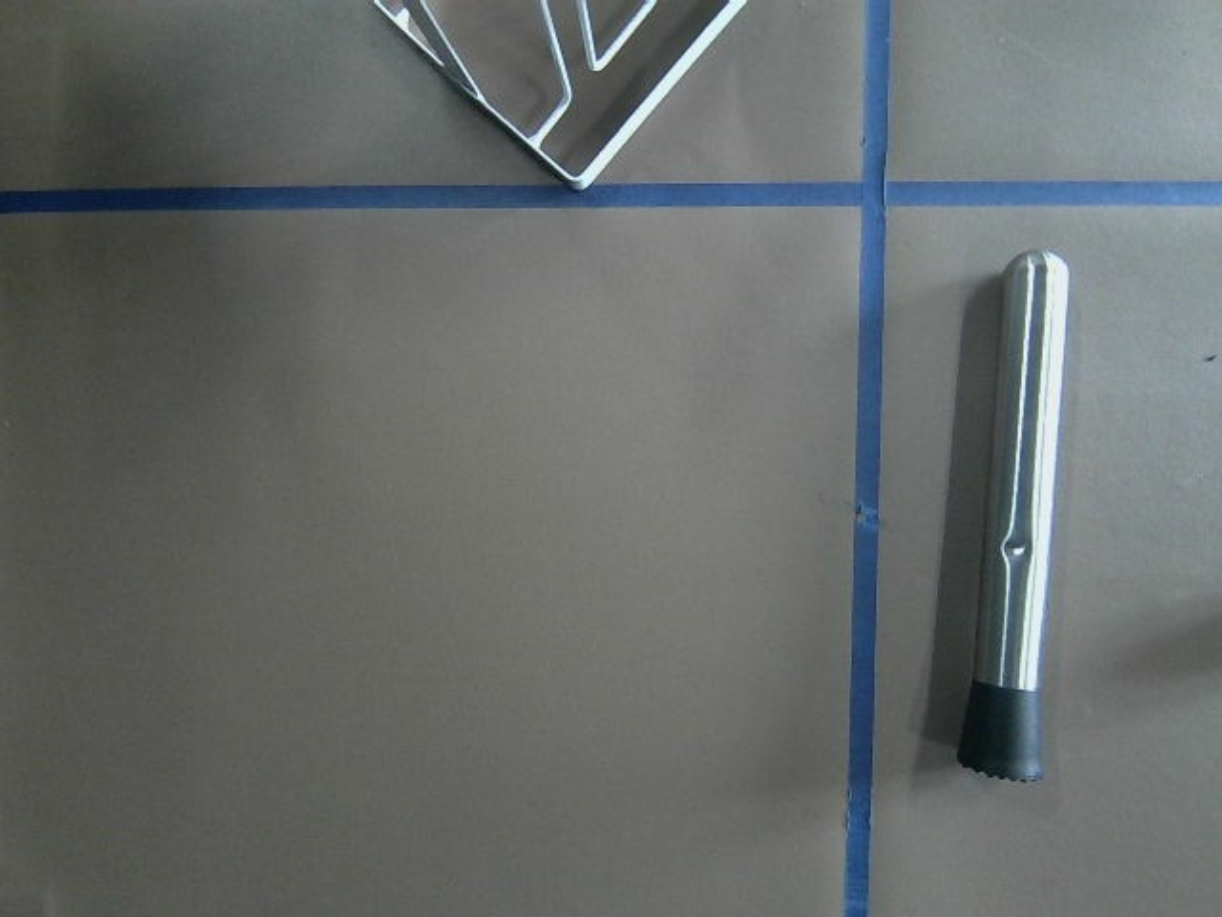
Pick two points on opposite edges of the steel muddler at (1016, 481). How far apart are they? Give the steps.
True span ≈ 20.8 cm
Edges: (998, 777), (1031, 251)
Span in the image = √((1031 − 998)² + (777 − 251)²) = 527 px
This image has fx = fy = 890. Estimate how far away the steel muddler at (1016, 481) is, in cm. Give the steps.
Distance from the camera = focal length × true span ÷ span in the image = 890 × 20.8 ÷ 527 = 35.1 cm
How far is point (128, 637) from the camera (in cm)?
40.1
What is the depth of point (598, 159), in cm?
37.3
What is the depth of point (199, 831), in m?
0.400
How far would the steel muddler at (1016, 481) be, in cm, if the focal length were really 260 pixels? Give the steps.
Distance from the camera = focal length × true span ÷ span in the image = 260 × 20.8 ÷ 527 = 10.3 cm
